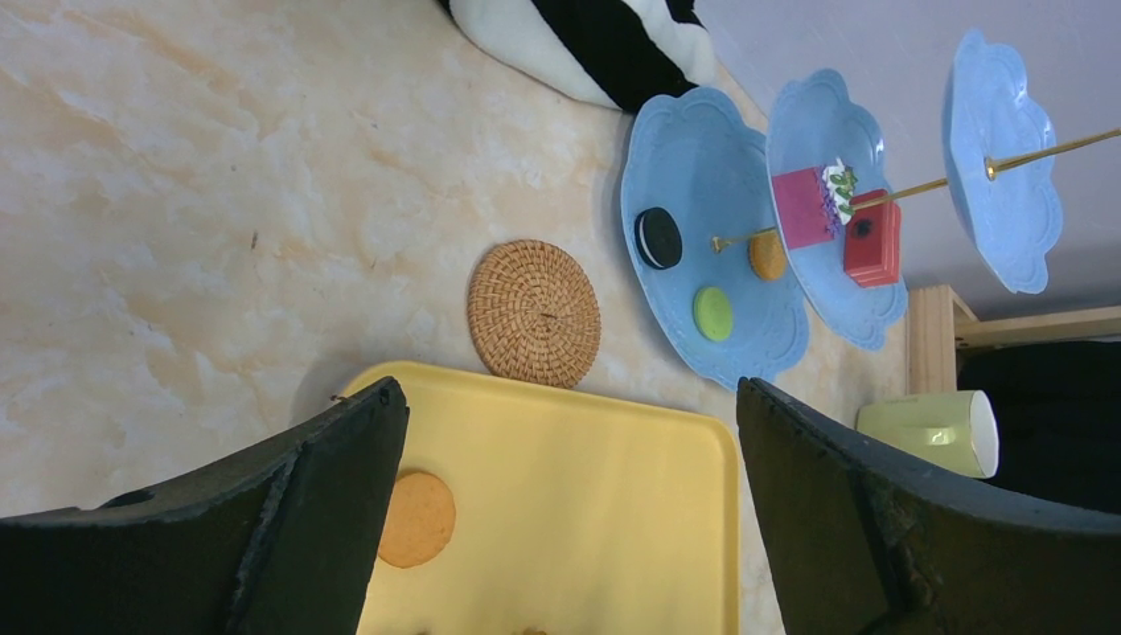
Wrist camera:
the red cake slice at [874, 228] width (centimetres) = 4
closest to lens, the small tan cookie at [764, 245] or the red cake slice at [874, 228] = red cake slice
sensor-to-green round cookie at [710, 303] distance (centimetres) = 46
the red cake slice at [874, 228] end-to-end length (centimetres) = 6
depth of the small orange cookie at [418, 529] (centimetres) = 27
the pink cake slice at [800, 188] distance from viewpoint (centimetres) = 34
